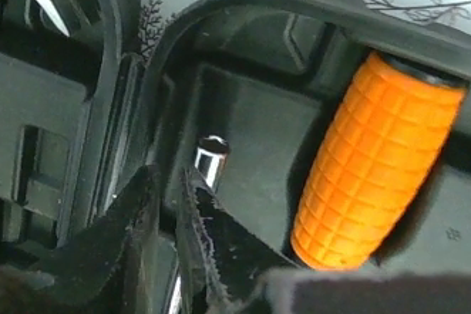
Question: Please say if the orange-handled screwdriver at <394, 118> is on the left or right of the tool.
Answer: Right.

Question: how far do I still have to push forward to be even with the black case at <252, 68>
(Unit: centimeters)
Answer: Approx. 2.7 centimeters.

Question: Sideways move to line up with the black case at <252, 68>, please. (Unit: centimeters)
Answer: Right 2.4 centimeters.

